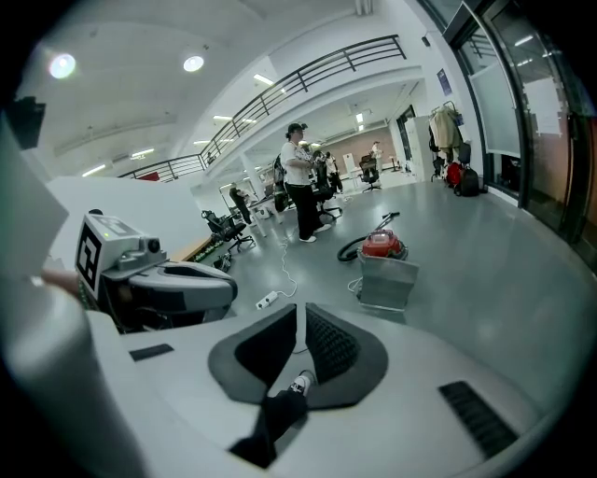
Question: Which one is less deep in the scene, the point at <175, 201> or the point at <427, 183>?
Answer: The point at <427, 183>

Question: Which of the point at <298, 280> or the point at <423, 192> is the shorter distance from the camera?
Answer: The point at <298, 280>

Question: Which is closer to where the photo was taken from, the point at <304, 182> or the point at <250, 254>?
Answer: The point at <304, 182>

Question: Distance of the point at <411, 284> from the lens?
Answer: ~0.59 metres

